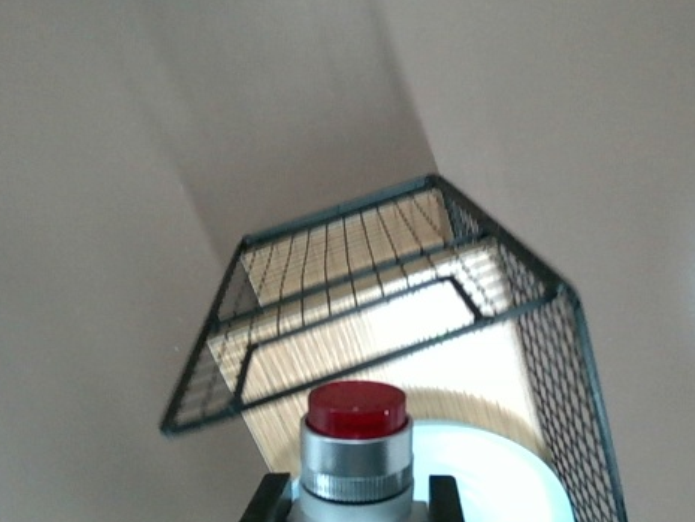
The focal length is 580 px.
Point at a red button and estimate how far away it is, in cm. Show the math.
Location: (348, 410)
Edges: (310, 410), (405, 410)
Span in pixels = 405 - 310 = 95 px
True span: about 2.2 cm
Distance = focal length * true span / span in pixels = 580 * 2.2 / 95 = 13.4 cm
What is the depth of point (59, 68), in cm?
37.7
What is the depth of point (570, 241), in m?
0.463
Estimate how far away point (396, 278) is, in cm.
28.9
